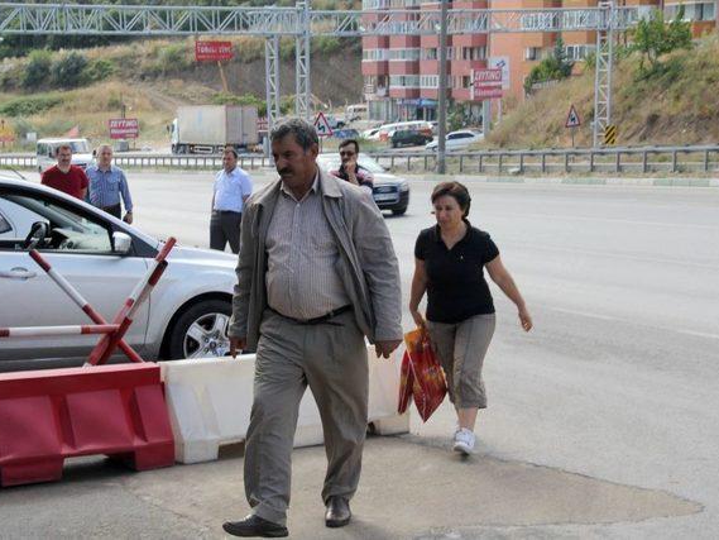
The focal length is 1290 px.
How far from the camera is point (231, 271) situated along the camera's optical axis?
371 inches

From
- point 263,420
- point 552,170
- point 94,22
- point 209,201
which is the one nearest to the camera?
point 263,420

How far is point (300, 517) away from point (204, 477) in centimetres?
95

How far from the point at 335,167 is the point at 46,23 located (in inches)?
1214

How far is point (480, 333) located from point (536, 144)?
54119mm

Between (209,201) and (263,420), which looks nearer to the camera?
(263,420)

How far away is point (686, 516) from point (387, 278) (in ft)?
6.32

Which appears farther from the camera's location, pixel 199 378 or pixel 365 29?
pixel 365 29

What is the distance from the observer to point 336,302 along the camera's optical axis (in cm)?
566

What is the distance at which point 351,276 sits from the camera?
18.6ft

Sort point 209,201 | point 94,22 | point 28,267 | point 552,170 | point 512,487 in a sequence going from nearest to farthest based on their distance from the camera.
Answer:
1. point 512,487
2. point 28,267
3. point 209,201
4. point 552,170
5. point 94,22

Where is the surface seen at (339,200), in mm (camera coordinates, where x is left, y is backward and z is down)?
(89, -5679, -307)

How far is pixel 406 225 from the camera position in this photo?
25.5m

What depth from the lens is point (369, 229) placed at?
5.75 m

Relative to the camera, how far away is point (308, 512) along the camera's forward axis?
6263 millimetres

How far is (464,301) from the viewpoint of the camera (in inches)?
294

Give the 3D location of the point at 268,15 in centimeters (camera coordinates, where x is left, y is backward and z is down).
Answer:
(411, -5811, -1147)

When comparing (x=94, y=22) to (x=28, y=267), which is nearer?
(x=28, y=267)

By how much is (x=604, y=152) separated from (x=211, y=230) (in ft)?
92.5

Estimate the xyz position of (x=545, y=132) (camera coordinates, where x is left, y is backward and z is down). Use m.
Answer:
(-8.82, -61.24, -6.54)

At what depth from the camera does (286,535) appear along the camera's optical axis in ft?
18.5

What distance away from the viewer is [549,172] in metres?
44.2

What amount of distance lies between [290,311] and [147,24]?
173ft
